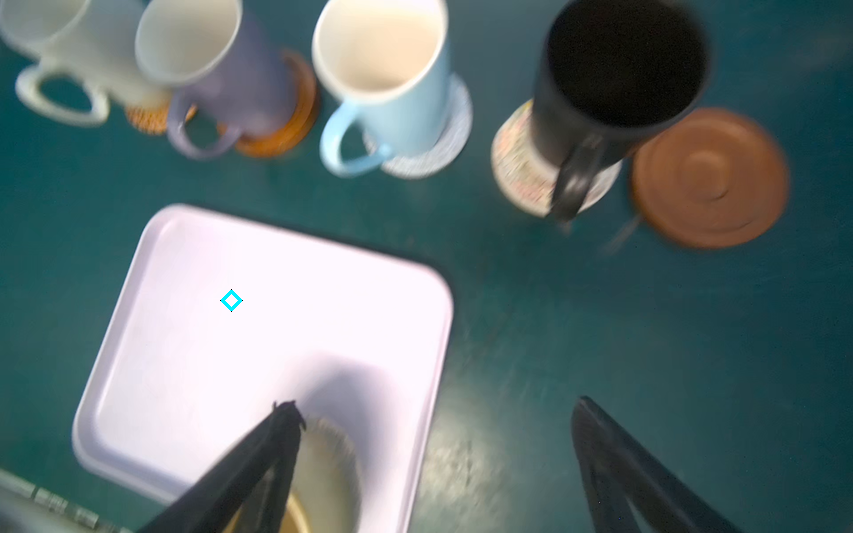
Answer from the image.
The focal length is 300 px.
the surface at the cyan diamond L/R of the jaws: left
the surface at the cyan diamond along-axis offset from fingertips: 0.169 m
